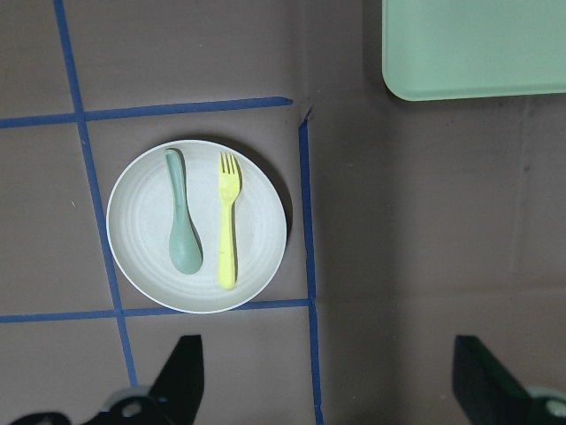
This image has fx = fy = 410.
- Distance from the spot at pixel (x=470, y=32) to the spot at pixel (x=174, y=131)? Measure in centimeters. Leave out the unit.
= 32.8
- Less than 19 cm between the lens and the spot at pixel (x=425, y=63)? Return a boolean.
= false
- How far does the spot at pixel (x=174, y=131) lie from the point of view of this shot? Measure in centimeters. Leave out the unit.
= 45.3
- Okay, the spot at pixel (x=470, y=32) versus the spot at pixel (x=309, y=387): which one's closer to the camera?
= spot at pixel (x=470, y=32)
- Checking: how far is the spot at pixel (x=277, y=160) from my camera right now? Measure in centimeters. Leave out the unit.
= 46.0
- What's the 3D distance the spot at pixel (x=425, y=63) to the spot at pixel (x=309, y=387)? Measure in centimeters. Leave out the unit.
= 41.6
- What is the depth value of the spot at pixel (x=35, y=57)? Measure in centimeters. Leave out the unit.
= 43.2
